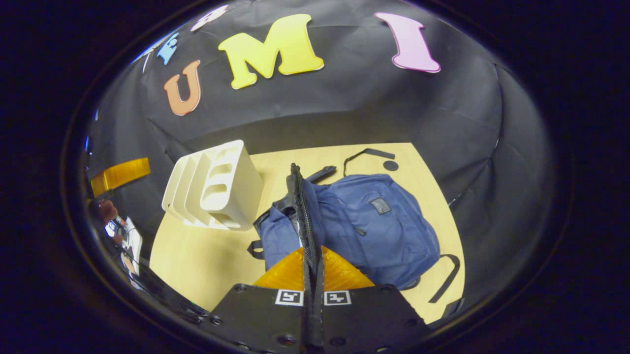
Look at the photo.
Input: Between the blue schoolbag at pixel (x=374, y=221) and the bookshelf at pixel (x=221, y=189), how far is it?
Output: 41.1cm
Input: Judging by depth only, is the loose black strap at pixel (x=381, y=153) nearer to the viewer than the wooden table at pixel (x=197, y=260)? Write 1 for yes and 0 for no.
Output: 0
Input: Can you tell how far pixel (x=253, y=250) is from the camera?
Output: 41.1cm
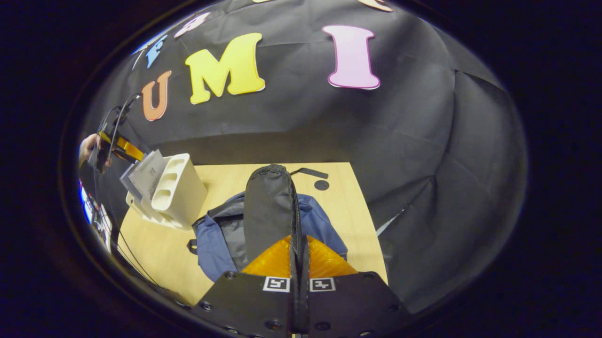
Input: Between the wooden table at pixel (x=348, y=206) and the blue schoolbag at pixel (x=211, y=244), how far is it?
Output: 45.0cm
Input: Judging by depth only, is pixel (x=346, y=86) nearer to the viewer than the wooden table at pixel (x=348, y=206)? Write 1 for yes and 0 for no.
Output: 1
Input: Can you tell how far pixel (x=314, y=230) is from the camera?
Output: 37.4cm
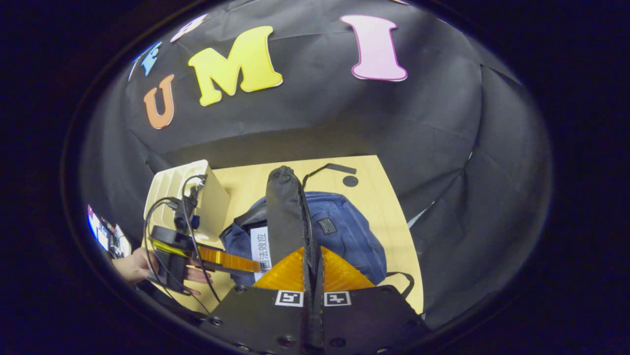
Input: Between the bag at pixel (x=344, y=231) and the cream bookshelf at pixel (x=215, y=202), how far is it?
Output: 42.0cm
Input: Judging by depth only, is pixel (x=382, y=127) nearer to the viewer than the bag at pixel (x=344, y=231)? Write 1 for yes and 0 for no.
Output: 0
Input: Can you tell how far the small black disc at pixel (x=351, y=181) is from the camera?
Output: 56.9cm
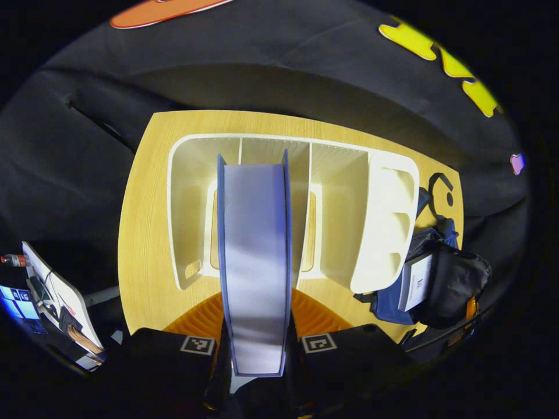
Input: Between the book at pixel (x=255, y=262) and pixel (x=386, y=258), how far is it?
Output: 22.1cm
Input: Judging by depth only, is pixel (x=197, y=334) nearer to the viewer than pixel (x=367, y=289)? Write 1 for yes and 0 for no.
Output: 1
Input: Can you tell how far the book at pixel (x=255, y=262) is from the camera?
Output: 10.4cm
